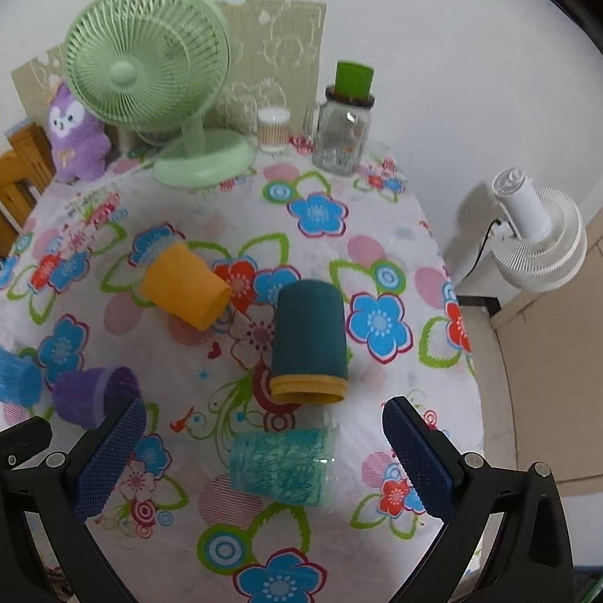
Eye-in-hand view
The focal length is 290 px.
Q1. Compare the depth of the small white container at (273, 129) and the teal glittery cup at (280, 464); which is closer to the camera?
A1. The teal glittery cup is in front.

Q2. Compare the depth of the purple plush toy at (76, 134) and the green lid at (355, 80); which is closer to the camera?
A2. The green lid is in front.

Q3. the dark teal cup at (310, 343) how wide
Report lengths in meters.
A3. It measures about 0.064 m.

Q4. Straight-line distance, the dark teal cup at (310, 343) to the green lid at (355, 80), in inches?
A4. 13.8 in

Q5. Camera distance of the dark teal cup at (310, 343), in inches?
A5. 9.1 in from the camera.

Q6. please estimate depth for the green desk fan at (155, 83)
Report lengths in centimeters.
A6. Maybe 21.0 cm.

